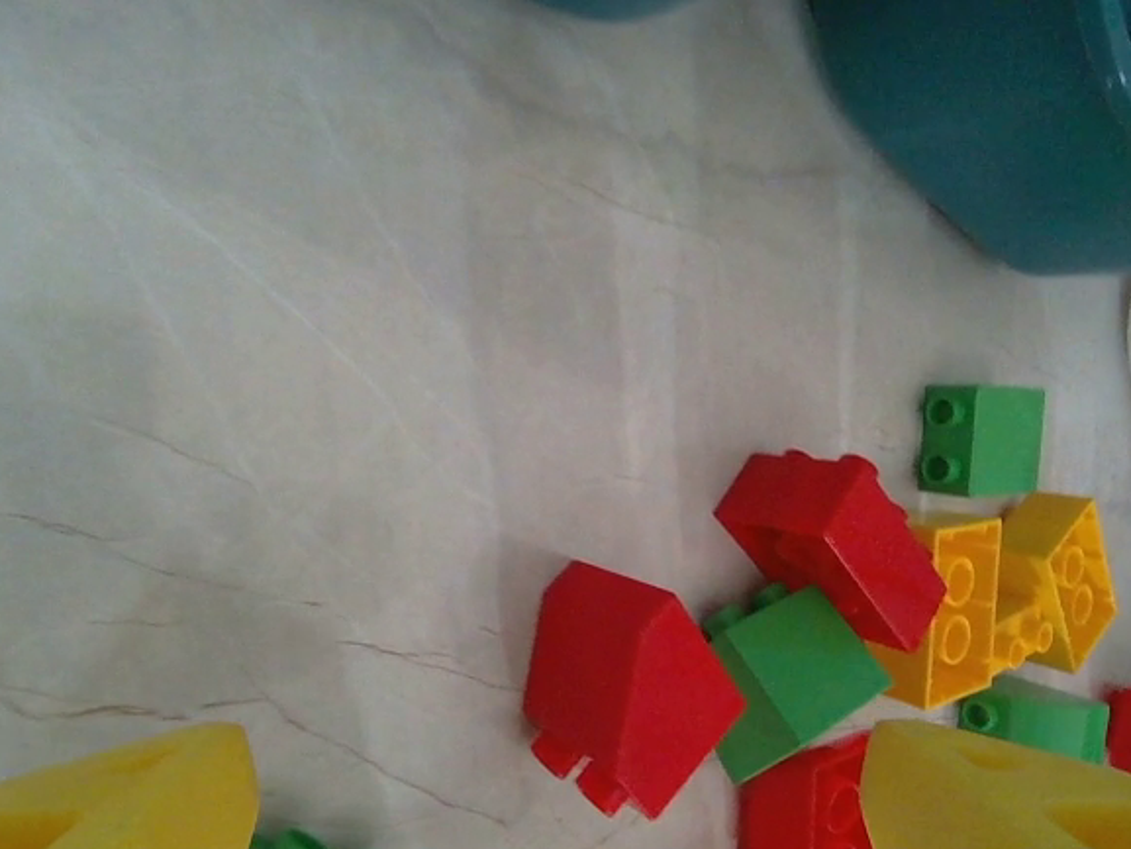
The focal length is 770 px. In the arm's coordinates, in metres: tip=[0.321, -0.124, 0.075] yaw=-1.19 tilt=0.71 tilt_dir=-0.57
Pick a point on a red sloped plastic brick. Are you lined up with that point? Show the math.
Red sloped plastic brick: pixel (626, 683)
Where the gripper would land, going straight down: (375, 651)
Error right in the image ≈ 0.033 m
Error up in the image ≈ -0.004 m
Image right, in the arm's axes = (cos(yaw), sin(yaw)) = (cos(-1.19), sin(-1.19)) = (0.372, -0.928)
Image up, in the arm's axes = (-sin(yaw), cos(yaw)) = (0.928, 0.372)
Move = error right × image right + error up × image up = 0.033 × (0.372, -0.928) + (-0.004) × (0.928, 0.372) = (0.009, -0.032) m
Goal = tip + move = (0.321, -0.124) + (0.009, -0.032) = (0.330, -0.156) m
Distance to move = √(0.009² + (-0.032)²) = 0.033 m
Lined up (within 0.02 m)? 0.033 ≥ 0.02, so no
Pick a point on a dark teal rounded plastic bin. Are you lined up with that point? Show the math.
Dark teal rounded plastic bin: pixel (1004, 118)
Where the gripper would land, going straight down: (375, 651)
Error right in the image ≈ 0.123 m
Error up in the image ≈ 0.106 m
Image right, in the arm's axes = (cos(yaw), sin(yaw)) = (cos(-1.19), sin(-1.19)) = (0.372, -0.928)
Image up, in the arm's axes = (-sin(yaw), cos(yaw)) = (0.928, 0.372)
Move = error right × image right + error up × image up = 0.123 × (0.372, -0.928) + 0.106 × (0.928, 0.372) = (0.144, -0.075) m
Goal = tip + move = (0.321, -0.124) + (0.144, -0.075) = (0.465, -0.199) m
Distance to move = √(0.144² + (-0.075)²) = 0.162 m
Lined up (within 0.02 m)? 0.162 ≥ 0.02, so no
